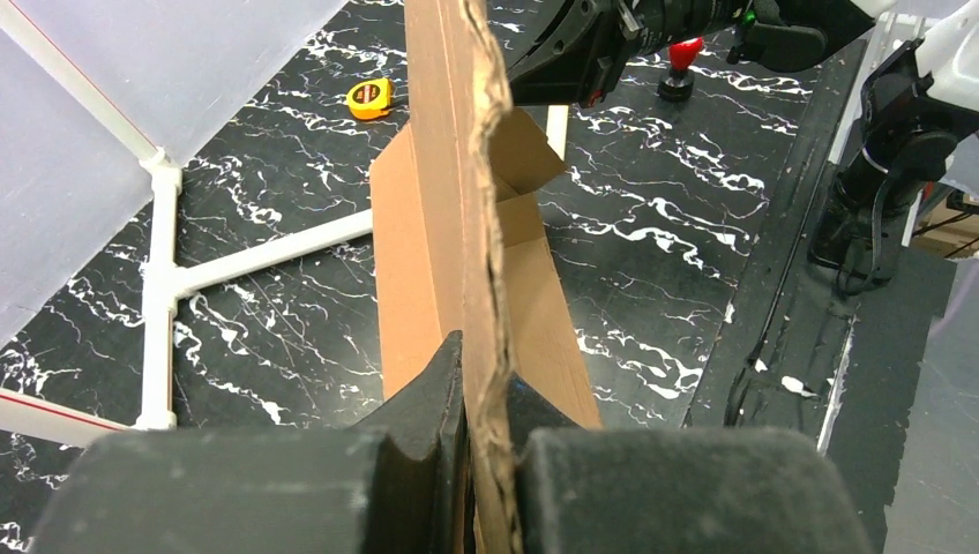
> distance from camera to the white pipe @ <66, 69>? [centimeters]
52.2 cm
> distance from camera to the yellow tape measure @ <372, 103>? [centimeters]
66.5 cm
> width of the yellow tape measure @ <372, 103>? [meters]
0.062 m
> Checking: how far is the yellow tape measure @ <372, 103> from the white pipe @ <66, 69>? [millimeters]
328 mm
